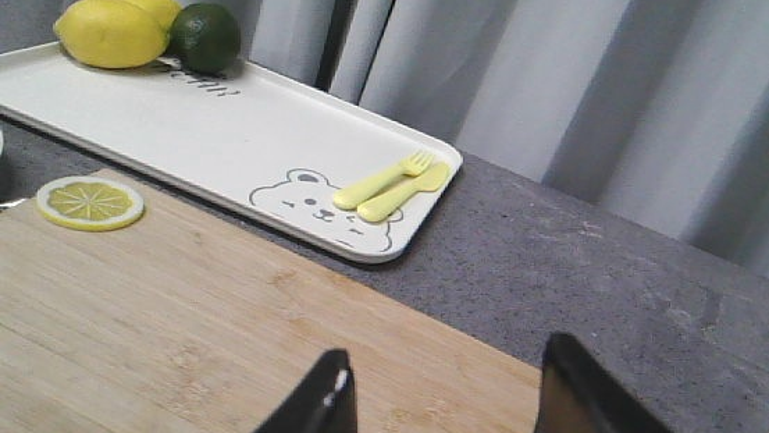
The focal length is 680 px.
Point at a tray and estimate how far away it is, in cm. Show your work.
Location: (255, 141)
Edge pixels: (27, 49), (427, 212)
Size in pixels = √((427 - 27)² + (212 - 49)²) = 432 px
True size ≈ 36.9 cm
Distance from the camera = focal length · true size / size in pixels = 680 · 36.9 / 432 = 58.1 cm
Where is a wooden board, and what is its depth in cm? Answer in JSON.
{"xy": [156, 336], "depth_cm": 34.8}
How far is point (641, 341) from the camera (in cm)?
52.0
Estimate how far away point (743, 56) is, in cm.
66.0
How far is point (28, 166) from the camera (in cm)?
46.5
